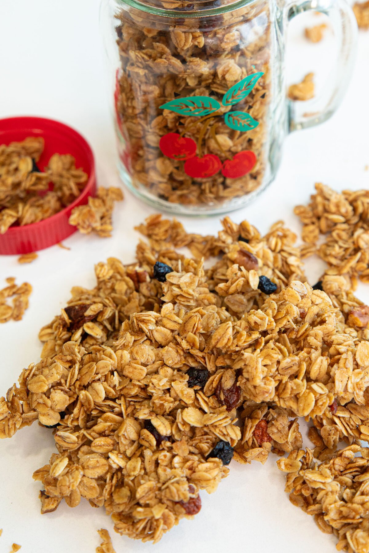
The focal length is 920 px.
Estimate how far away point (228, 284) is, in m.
0.380
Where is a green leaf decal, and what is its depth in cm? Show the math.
Pixel: (192, 105)
Edge pixels: (160, 106), (220, 105)
Size in pixels = √((220 − 160)² + (106 − 105)²) = 60 px
Actual size ≈ 2.5 cm
Depth = focal length × actual size / size in pixels = 920 × 2.5 / 60 = 38.3 cm
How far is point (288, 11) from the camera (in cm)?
40.3
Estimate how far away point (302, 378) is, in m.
0.348
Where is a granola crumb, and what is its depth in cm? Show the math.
Pixel: (97, 213)
Edge pixels: (79, 232), (119, 188)
Size in pixels = √((119 − 79)² + (232 − 188)²) = 59 px
Actual size ≈ 2.8 cm
Depth = focal length × actual size / size in pixels = 920 × 2.8 / 59 = 43.7 cm
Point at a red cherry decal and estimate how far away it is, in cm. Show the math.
Pixel: (203, 166)
Edge pixels: (184, 169), (221, 162)
Size in pixels = √((221 − 184)² + (169 − 162)²) = 38 px
Actual size ≈ 1.7 cm
Depth = focal length × actual size / size in pixels = 920 × 1.7 / 38 = 41.2 cm
